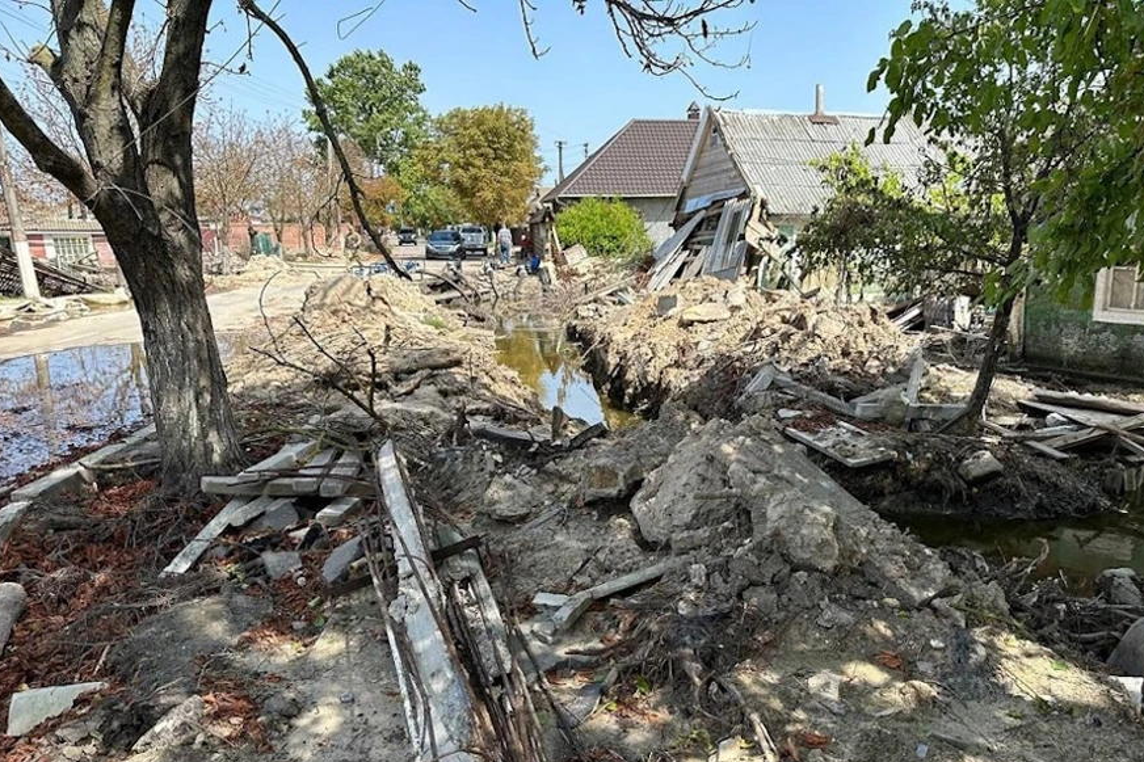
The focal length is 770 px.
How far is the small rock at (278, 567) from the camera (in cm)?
509.4
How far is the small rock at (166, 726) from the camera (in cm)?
338.1
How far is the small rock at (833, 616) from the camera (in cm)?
419.9
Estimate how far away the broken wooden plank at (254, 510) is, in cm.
561.5
